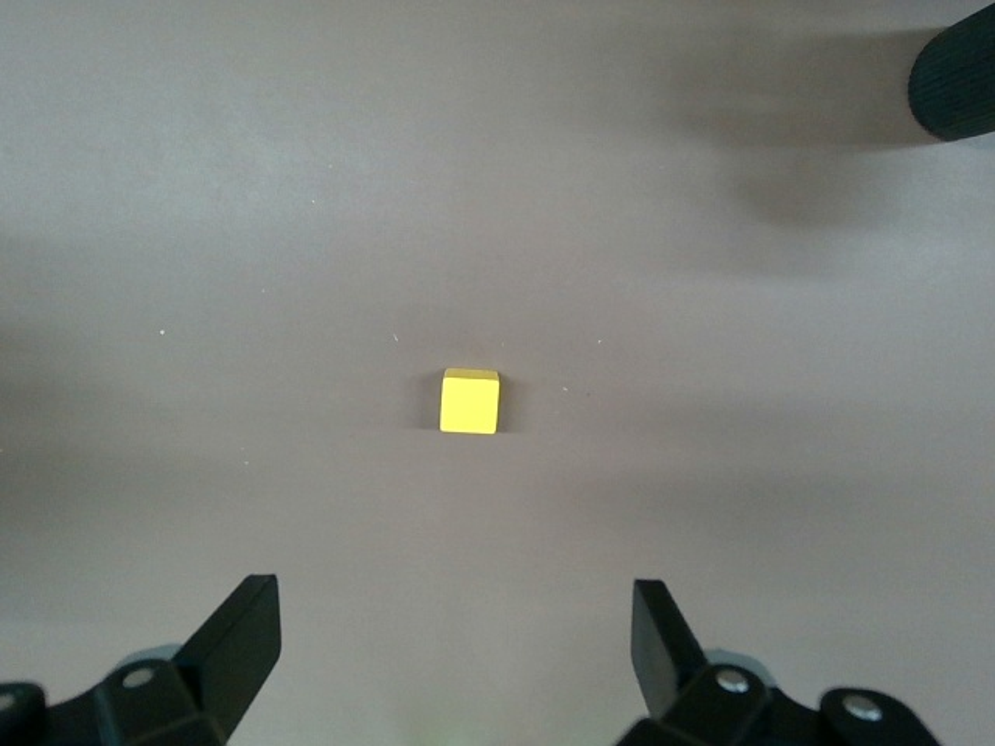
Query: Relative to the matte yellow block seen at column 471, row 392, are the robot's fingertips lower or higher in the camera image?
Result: Lower
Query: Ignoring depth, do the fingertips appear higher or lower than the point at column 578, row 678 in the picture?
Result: Higher
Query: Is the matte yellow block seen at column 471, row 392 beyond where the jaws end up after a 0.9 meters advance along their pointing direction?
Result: No
